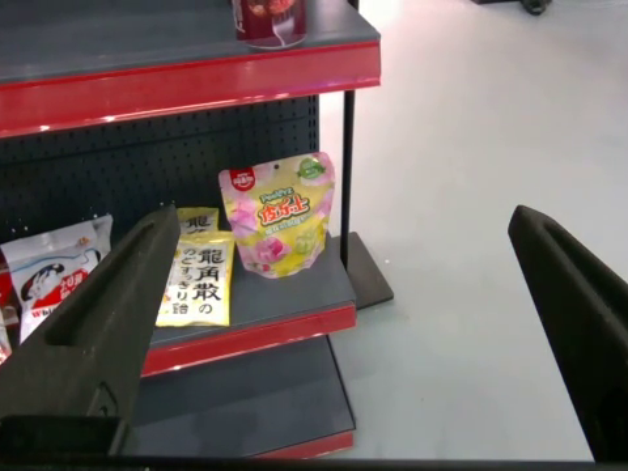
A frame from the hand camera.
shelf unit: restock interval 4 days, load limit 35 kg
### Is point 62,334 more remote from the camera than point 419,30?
No

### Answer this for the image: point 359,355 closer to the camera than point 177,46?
No

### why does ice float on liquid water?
Ice is less dense than liquid water because its molecules spread out into an open crystal structure when it freezes.

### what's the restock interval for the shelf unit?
The restock interval is 4 days.

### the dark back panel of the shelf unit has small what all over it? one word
Holes

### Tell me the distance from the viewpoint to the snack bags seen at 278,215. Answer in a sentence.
It's roughly 66.3 cm from the lens.

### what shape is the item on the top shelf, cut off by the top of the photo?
Cylindrical, like a can

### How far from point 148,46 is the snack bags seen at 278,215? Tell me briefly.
Approximately 32.7 cm.

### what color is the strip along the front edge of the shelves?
The strip along the front edge is red.

